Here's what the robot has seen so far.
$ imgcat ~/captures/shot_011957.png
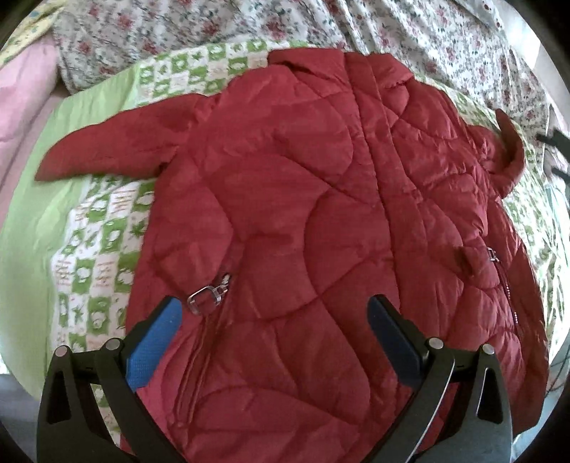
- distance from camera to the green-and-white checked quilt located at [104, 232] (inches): 8
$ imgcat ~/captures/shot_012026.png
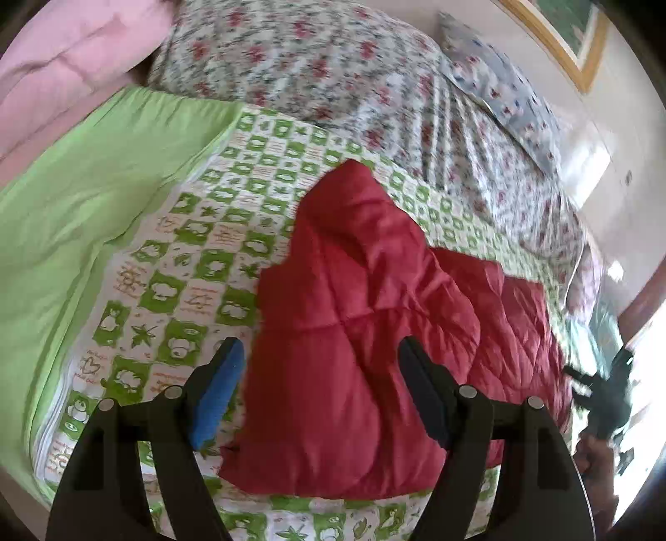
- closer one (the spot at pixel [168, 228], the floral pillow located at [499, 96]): spot at pixel [168, 228]
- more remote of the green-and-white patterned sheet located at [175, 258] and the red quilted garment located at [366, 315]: green-and-white patterned sheet
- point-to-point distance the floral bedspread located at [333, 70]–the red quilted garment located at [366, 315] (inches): 19
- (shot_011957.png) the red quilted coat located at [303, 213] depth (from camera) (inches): 7
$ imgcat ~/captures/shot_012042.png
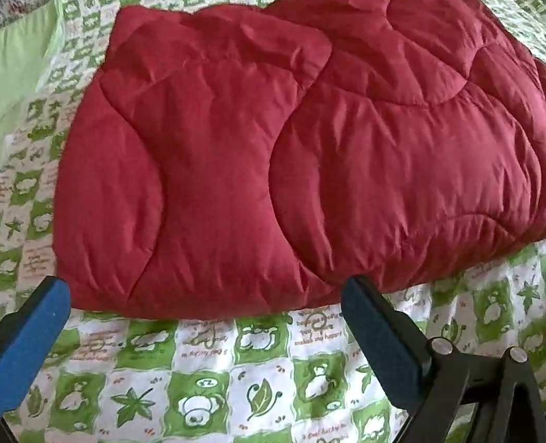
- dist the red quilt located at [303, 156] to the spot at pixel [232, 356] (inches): 5
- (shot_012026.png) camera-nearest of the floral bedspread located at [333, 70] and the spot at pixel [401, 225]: spot at pixel [401, 225]
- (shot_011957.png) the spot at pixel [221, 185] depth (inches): 8
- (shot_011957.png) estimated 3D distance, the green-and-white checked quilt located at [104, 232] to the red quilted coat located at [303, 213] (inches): 9
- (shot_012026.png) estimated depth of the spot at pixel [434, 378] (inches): 3
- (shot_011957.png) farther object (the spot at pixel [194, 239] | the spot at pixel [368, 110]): spot at pixel [368, 110]
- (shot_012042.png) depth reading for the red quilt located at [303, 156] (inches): 7
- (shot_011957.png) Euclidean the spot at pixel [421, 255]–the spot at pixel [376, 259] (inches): 2
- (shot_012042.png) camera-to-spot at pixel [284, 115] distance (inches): 7
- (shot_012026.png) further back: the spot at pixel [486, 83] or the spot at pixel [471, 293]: spot at pixel [486, 83]
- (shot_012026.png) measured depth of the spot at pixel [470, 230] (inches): 23
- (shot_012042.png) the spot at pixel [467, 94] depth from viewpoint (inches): 7
